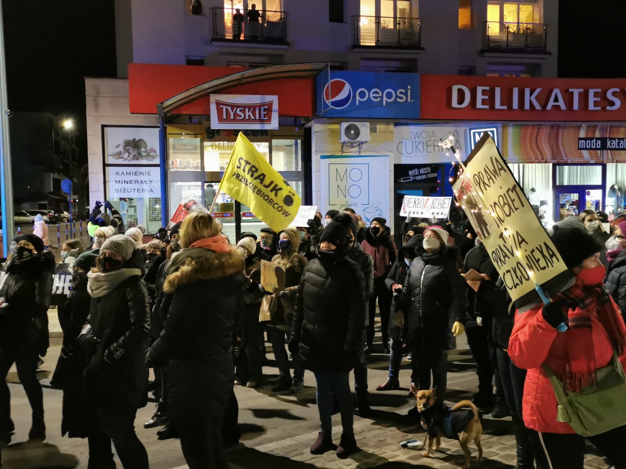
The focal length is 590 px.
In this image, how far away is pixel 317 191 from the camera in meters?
17.9

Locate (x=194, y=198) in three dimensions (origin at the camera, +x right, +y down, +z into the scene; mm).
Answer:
(-3727, -1130, 18721)

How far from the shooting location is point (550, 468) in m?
3.00

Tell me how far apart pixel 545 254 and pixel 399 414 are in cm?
379

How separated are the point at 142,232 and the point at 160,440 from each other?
13.3ft

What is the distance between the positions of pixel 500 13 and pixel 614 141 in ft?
29.8

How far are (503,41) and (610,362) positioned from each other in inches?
970

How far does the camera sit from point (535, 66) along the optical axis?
2531 cm

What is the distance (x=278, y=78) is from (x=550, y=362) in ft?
47.0

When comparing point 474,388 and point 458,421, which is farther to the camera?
point 474,388

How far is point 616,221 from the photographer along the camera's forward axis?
246 inches

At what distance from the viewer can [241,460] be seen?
16.3 feet

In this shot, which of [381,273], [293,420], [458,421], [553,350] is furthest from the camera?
[381,273]

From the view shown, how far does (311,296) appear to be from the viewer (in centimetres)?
508

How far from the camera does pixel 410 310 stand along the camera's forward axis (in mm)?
5985

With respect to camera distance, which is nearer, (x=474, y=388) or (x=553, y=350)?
(x=553, y=350)

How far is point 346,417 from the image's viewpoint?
4991 mm

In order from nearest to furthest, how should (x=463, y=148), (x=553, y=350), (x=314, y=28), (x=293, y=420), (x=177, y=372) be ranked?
1. (x=553, y=350)
2. (x=177, y=372)
3. (x=293, y=420)
4. (x=463, y=148)
5. (x=314, y=28)

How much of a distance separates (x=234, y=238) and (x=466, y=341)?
10695 mm

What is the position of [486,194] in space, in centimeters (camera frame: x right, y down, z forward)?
(90, -20, 306)

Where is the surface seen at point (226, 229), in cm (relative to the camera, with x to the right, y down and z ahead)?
(-272, -17, 1879)

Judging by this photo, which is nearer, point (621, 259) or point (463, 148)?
point (621, 259)

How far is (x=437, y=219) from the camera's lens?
38.7 ft
